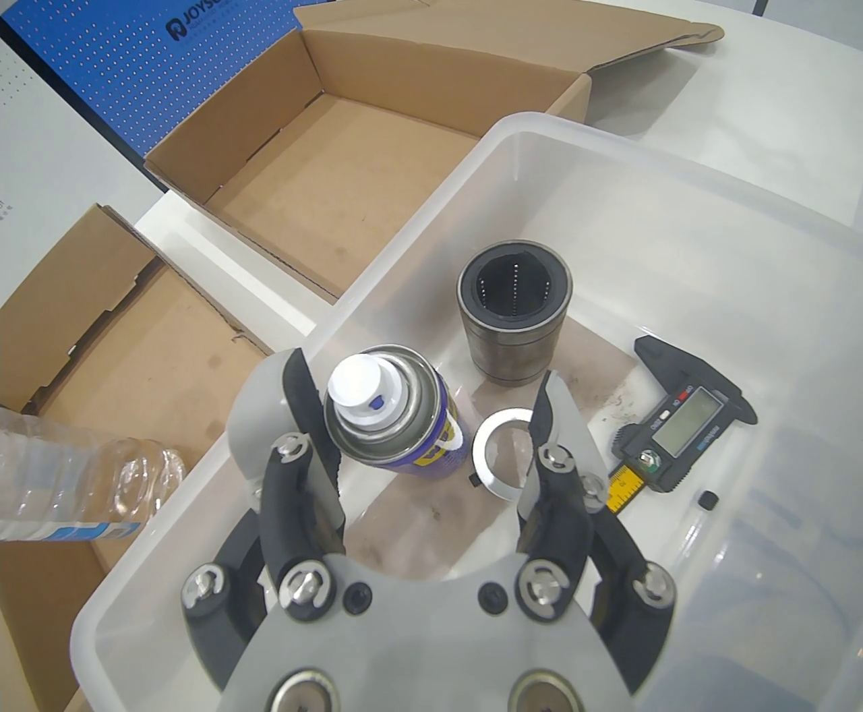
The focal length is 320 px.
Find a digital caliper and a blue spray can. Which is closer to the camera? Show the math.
Digital caliper: at (681, 425), depth ≈ 15.9 cm
Blue spray can: at (398, 419), depth ≈ 10.3 cm
Compare the depths: 10.3 < 15.9
Answer: blue spray can
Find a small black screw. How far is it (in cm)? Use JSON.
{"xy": [705, 501], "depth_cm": 15.4}
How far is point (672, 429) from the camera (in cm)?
15.9
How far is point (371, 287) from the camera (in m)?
0.13
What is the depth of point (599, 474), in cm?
8.6
